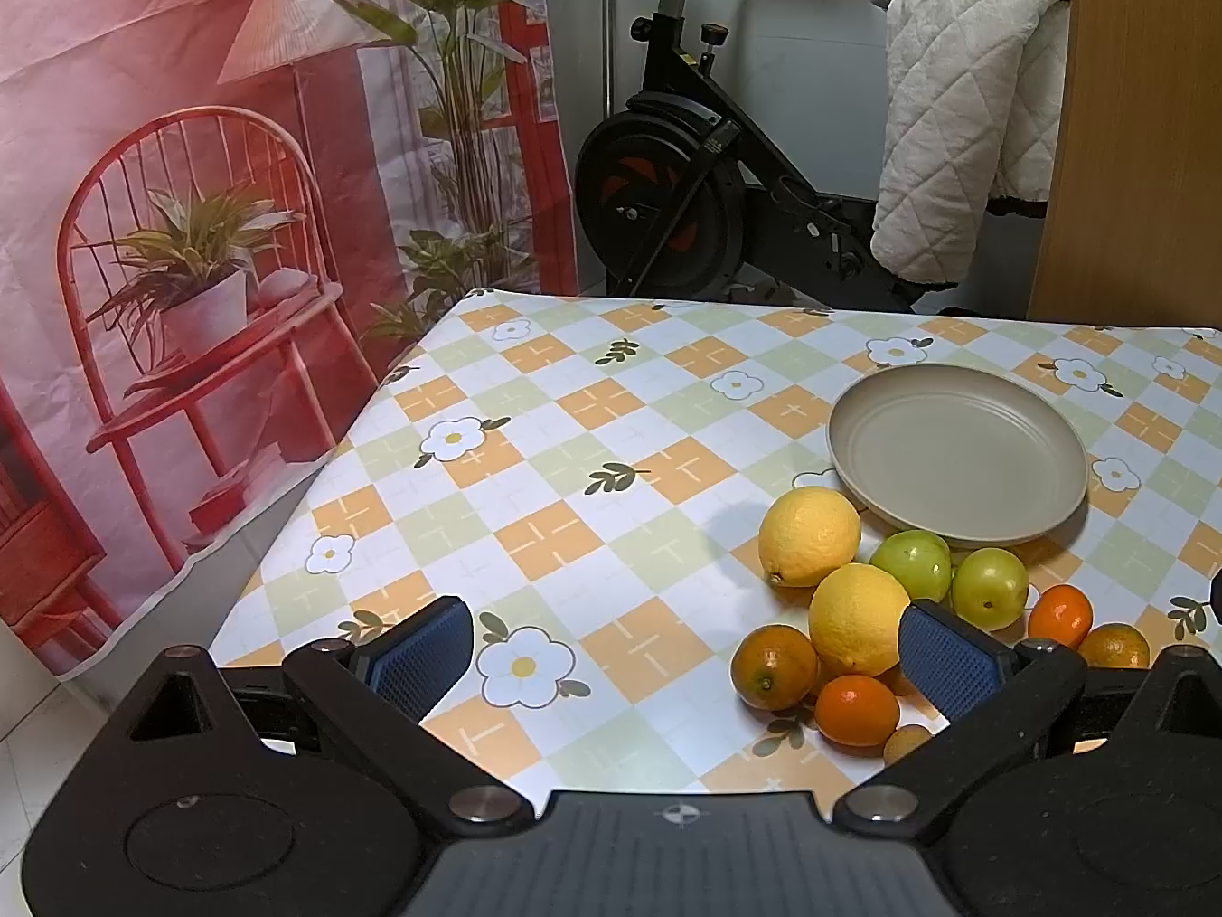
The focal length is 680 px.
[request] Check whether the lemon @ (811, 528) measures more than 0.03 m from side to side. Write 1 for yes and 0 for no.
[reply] 1
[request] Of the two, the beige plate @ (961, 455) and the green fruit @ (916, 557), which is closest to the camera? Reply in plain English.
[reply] Comparing the beige plate @ (961, 455) and the green fruit @ (916, 557), the smaller distance from the camera belongs to the green fruit.
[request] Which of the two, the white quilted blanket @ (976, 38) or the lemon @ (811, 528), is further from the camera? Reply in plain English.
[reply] As for the white quilted blanket @ (976, 38) and the lemon @ (811, 528), the farther away is the white quilted blanket.
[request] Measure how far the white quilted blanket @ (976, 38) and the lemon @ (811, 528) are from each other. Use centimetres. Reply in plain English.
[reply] The segment joining the white quilted blanket @ (976, 38) and the lemon @ (811, 528) has a length of 77.8 cm.
